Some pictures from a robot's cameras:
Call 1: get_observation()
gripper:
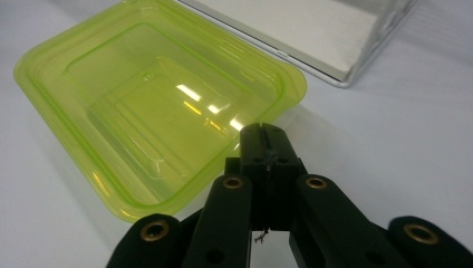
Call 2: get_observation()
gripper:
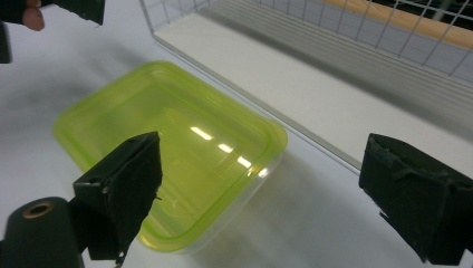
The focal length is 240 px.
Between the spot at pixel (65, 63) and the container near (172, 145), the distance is 21 cm.
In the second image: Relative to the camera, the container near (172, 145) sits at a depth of 23 cm.
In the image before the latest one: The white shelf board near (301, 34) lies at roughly 20 cm from the camera.
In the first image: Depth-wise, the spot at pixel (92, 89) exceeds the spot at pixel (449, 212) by 6 cm.
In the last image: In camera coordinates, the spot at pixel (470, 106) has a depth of 22 cm.
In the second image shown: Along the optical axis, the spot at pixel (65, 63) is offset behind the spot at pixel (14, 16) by 11 cm.
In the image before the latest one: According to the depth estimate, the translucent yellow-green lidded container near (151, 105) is 19 cm from the camera.
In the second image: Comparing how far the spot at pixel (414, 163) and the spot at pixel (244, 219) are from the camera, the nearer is the spot at pixel (414, 163).
